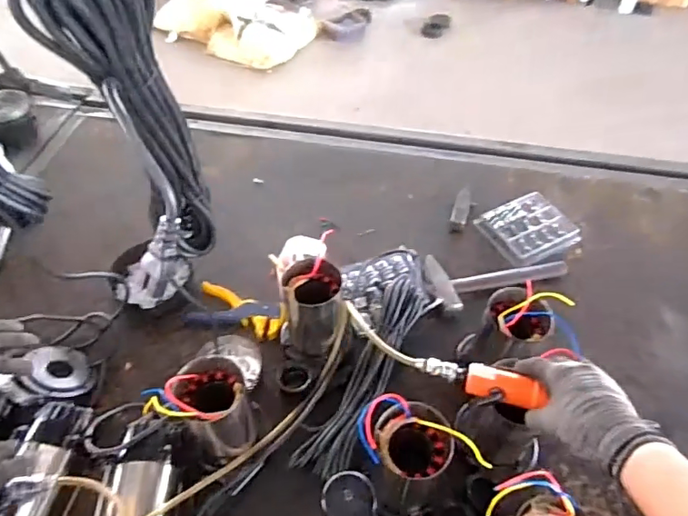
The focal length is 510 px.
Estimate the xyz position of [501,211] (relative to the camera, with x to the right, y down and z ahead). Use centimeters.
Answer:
(32.9, -9.8, 107.2)

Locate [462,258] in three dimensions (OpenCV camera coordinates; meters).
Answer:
(0.246, 0.001, 1.068)

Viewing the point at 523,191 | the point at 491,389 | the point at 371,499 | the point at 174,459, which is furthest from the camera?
the point at 523,191

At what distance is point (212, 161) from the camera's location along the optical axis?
1.11m

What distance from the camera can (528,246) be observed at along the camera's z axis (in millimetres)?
1034

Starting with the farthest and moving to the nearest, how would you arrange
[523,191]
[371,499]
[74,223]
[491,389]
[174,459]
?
1. [523,191]
2. [74,223]
3. [174,459]
4. [491,389]
5. [371,499]

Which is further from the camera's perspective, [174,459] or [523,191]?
[523,191]

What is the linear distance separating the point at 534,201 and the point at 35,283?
101.0 cm

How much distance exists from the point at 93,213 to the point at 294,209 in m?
0.41

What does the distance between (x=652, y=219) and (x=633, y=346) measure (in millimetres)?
323

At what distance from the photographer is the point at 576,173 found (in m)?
1.24

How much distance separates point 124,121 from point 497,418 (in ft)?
1.76

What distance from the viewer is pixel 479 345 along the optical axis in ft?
2.71

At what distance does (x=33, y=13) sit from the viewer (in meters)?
0.32

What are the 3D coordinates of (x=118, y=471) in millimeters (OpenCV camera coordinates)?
(-293, 278, 668)

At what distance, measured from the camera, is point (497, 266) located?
40.57 inches

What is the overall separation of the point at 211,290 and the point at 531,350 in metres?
0.54

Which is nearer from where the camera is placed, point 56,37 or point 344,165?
point 56,37

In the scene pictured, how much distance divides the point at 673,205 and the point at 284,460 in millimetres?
979

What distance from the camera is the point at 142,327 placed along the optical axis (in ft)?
2.89

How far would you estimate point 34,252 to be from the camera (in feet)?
3.28

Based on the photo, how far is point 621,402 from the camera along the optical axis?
20.67 inches

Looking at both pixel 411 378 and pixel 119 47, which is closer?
pixel 119 47
